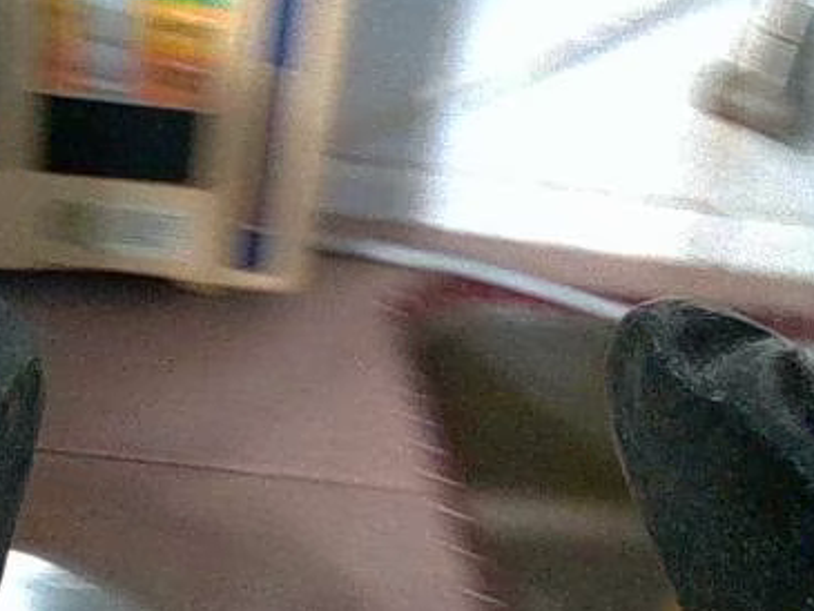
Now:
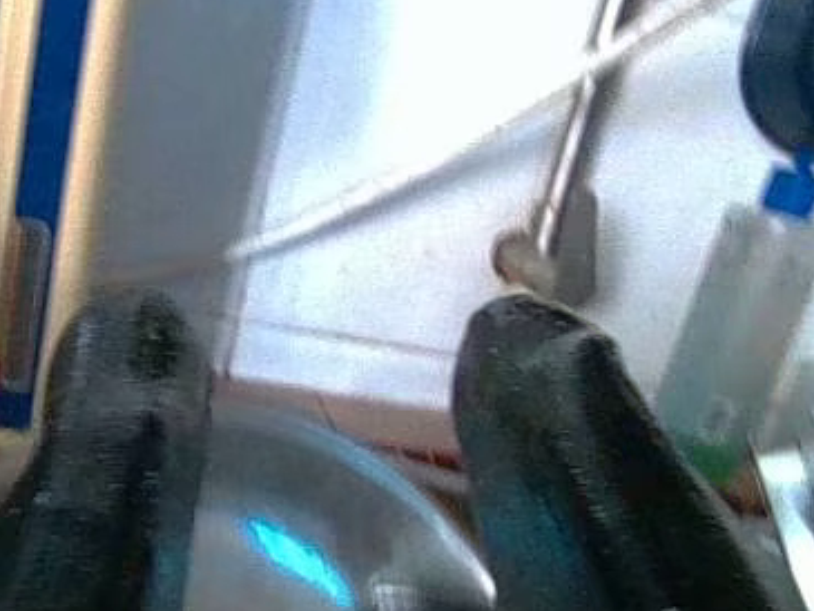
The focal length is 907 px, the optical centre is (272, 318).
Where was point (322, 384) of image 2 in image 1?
[518, 231]
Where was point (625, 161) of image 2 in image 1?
out of view
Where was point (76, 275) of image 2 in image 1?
[314, 119]
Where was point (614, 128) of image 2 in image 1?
out of view
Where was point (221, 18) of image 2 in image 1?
out of view
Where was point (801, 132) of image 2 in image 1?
out of view
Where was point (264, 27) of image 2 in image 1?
out of view
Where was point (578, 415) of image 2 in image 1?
on the gripper
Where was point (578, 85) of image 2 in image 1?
out of view
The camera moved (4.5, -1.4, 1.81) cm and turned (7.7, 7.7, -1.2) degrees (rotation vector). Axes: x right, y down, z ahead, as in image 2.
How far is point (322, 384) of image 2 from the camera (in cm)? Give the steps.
In image 1: (518, 231)
Lens distortion: small
Without the rotation = (518, 231) rotated by (-7.7, -7.7, 1.2) degrees = (391, 358)
Disparity in x = 391 - 322 = 69 px
Pixels from centre = 391 - 272 = 119 px
Depth = (focal length × move right - pixels from centre × move ahead) / disparity = (907 × 4.5 - 119 × 1.81) / 69 = (4081.5 - 215.39) / 69 = 3866.11 / 69 = 56.0 cm
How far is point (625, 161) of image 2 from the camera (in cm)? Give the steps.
In image 1: out of view, so can't triangulate
Depth by eye ≈ 55.1 cm
